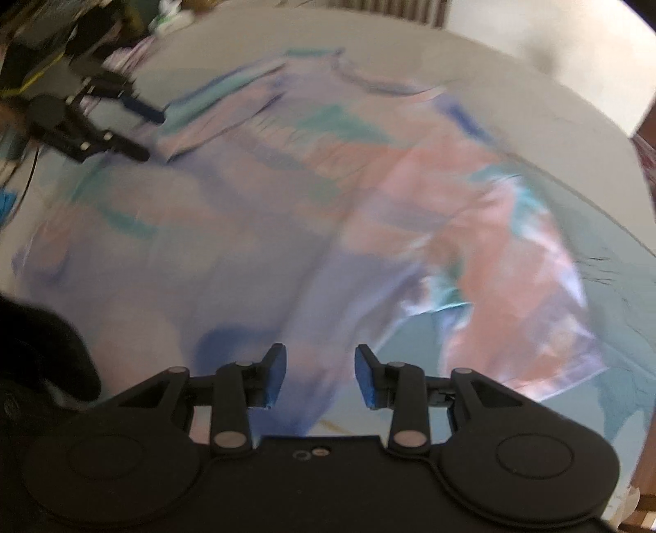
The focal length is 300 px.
### How far away from the viewer does the point at (291, 36) sit? Reply in plain English.
Maybe 37.5 centimetres.

### Quick check: how far is the point at (411, 240) from the point at (181, 42)? Reply in plain English.
Best guess: 61.5 centimetres.

### Depth of the point at (181, 42) minus depth of the point at (319, 351)? Reply in plain English.
It's 23.9 centimetres deeper.

### Which one is more distant from the lens: the point at (296, 154) or the point at (401, 33)? Reply in plain English.
I think the point at (401, 33).

### How far is the point at (411, 240) from where the picture was taken? Reply in plain English.
I'd say 22.7 centimetres.

